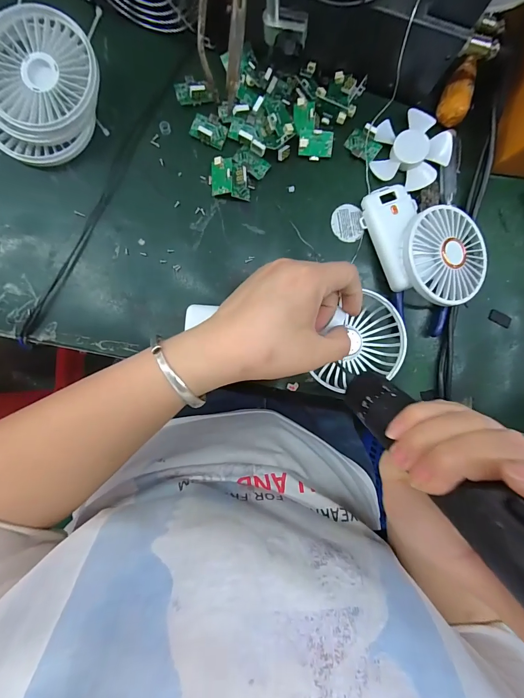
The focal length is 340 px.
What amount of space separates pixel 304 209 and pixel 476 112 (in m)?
0.19

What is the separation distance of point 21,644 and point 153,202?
1.010 ft

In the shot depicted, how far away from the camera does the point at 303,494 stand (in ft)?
1.02

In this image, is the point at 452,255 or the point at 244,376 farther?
the point at 452,255

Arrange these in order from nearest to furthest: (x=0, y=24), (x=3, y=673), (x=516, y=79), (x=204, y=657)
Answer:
(x=3, y=673), (x=204, y=657), (x=0, y=24), (x=516, y=79)

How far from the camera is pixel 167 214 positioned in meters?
0.30

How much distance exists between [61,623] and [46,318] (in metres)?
0.23

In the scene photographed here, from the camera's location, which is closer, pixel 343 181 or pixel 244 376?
pixel 244 376

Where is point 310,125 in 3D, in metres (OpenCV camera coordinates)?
(0.044, -0.201, 0.304)

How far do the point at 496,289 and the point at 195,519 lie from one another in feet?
1.12

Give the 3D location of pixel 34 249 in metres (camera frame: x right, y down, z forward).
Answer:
(-0.198, -0.086, 0.294)

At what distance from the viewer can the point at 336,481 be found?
0.36 meters

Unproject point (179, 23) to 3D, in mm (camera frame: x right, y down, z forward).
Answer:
(-69, -270, 280)

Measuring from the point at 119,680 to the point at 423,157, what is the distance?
0.42 metres

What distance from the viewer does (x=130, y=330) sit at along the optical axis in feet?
0.99

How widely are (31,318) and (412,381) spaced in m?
0.35

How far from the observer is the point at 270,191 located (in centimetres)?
31.2

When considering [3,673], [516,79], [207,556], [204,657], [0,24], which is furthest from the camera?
[516,79]

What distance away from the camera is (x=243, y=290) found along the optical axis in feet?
0.81

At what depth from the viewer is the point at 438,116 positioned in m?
0.31

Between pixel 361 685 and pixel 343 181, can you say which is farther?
pixel 343 181

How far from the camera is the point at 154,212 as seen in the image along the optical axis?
0.30 metres

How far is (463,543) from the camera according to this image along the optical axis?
0.16 m
